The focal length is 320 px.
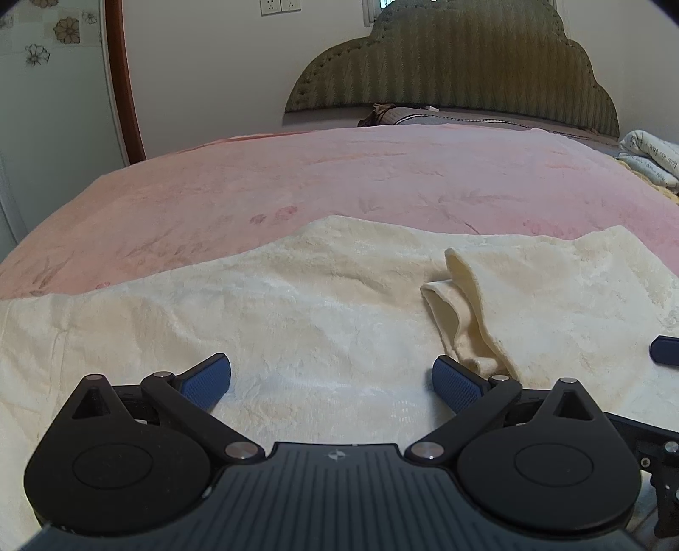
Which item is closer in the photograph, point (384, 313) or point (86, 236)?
point (384, 313)

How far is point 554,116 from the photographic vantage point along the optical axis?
126.6 cm

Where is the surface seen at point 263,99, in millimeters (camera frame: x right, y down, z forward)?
(-318, -802, 1200)

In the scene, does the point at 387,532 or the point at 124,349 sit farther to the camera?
the point at 124,349

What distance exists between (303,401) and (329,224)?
0.120 metres

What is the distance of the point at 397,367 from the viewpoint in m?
0.138

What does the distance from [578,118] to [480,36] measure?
0.809 meters

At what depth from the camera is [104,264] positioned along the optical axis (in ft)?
0.775

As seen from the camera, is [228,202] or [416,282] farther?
[228,202]

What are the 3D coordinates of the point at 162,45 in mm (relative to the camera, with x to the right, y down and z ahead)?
(-777, -1061, 953)

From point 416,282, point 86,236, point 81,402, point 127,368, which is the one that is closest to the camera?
point 81,402

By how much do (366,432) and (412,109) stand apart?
127.6 cm

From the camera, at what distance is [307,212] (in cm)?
29.5

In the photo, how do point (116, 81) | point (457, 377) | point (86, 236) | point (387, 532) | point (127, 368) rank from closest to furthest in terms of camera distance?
point (387, 532)
point (457, 377)
point (127, 368)
point (86, 236)
point (116, 81)

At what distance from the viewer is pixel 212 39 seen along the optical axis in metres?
0.994

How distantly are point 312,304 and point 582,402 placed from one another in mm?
137

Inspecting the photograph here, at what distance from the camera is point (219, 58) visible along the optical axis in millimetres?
1055

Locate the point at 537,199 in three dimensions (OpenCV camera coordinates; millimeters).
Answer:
(254, -104, 331)

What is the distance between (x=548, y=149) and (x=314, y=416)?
0.707 meters

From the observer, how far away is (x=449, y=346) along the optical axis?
14.6 centimetres

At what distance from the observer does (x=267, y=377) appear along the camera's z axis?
13.6 cm

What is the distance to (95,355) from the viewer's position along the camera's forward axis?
140mm

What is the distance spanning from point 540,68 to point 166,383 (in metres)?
1.896
